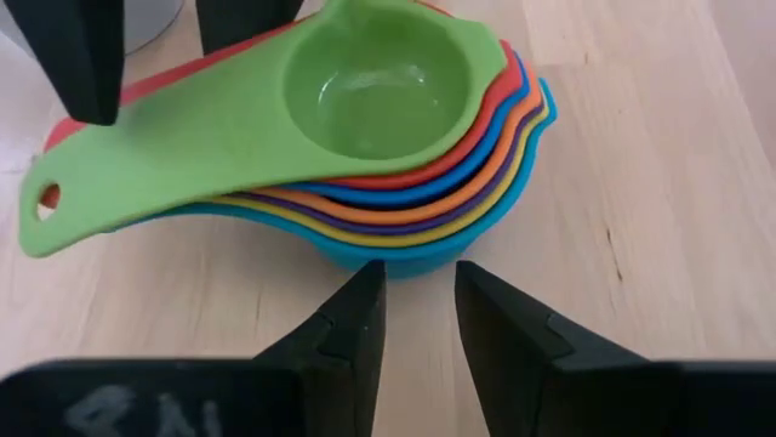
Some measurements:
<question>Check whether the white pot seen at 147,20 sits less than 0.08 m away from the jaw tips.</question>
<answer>no</answer>
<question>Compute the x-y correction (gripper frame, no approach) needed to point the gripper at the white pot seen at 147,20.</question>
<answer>left 0.130 m, up 0.080 m</answer>
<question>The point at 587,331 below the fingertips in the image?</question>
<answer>yes</answer>
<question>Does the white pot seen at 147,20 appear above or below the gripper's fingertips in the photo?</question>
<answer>above</answer>
